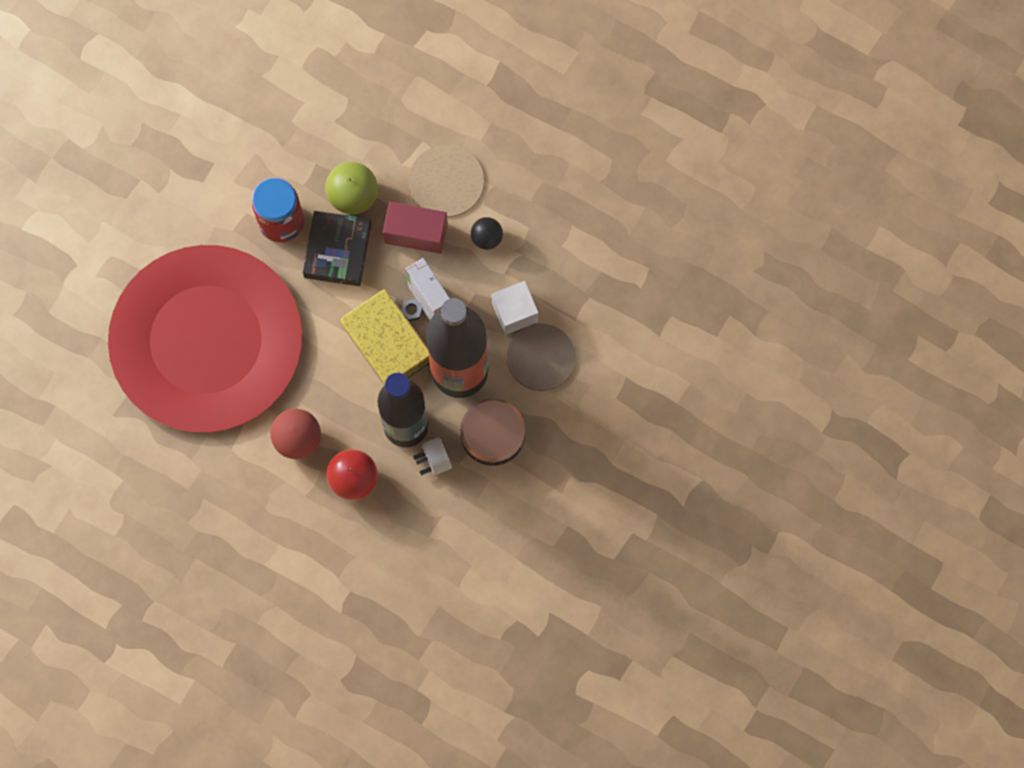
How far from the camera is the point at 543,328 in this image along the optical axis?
10.755 ft

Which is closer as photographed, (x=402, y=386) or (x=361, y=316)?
(x=402, y=386)

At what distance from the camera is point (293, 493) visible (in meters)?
3.23

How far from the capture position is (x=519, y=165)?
3.34 meters

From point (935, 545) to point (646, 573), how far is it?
1.247 ft

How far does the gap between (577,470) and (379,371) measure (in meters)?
0.29

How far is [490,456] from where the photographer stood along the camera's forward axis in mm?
3205

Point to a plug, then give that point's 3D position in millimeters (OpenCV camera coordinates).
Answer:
(433, 457), at (-102, 96, 3198)

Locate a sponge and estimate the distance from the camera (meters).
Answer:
(386, 337), 3.245 meters

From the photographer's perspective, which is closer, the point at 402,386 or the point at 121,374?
the point at 402,386

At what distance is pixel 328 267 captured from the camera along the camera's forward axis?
3276 millimetres

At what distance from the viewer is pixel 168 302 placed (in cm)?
329.0

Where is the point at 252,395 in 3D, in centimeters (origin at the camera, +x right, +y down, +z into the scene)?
(-34.4, 1.5, 325.1)

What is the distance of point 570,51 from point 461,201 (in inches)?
10.37

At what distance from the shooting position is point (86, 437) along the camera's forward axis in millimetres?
3250

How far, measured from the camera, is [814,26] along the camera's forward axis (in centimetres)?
338.3

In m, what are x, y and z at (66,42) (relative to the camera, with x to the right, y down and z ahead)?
(-0.614, -0.471, 3.383)

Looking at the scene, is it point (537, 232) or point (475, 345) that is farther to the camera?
point (537, 232)

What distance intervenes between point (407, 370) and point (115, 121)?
0.54m
